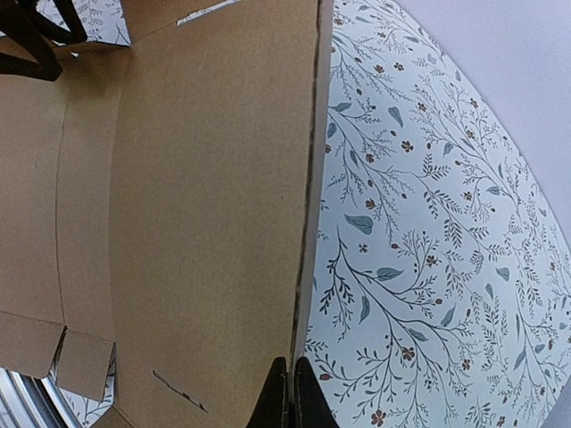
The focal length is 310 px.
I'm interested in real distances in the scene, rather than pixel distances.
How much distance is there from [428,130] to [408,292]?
0.710 ft

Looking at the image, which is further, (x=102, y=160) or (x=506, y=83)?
(x=506, y=83)

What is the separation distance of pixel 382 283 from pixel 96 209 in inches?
10.94

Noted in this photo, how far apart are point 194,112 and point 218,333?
0.124 meters

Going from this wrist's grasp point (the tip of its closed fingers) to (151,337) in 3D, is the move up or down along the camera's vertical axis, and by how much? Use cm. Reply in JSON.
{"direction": "down", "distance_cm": 3.6}

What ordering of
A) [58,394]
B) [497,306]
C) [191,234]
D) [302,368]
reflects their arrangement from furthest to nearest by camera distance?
[497,306] > [58,394] > [191,234] > [302,368]

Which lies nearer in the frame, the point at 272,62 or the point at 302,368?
the point at 302,368

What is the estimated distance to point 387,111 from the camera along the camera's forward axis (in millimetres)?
364

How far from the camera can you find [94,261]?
0.730 ft

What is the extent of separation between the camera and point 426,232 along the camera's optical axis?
32.4 centimetres

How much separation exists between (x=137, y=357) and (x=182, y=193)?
0.460ft

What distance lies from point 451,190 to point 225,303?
0.322 m

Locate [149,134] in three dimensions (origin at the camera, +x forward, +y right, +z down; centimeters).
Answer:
(18.7, -9.3, -5.3)

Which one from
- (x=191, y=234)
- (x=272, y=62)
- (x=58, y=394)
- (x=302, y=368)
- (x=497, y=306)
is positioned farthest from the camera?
(x=497, y=306)

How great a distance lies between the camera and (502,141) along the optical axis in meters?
0.404

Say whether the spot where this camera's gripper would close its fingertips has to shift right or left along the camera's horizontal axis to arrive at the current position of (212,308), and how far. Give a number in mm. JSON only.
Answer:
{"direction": "left", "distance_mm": 40}

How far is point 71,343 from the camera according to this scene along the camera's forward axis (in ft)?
0.686

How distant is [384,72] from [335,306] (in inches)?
12.64

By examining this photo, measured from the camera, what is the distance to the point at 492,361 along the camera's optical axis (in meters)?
0.294

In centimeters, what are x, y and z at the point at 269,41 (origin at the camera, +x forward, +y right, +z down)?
(13.4, -0.8, -8.5)

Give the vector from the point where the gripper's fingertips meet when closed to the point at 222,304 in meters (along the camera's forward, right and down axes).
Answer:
(0.055, -0.034, -0.006)

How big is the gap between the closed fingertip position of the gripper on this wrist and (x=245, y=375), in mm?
55

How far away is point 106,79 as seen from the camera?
0.677 feet

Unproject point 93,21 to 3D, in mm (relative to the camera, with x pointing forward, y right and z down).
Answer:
(328, -289, -285)

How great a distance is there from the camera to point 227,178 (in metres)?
0.149

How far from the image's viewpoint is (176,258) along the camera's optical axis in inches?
6.71
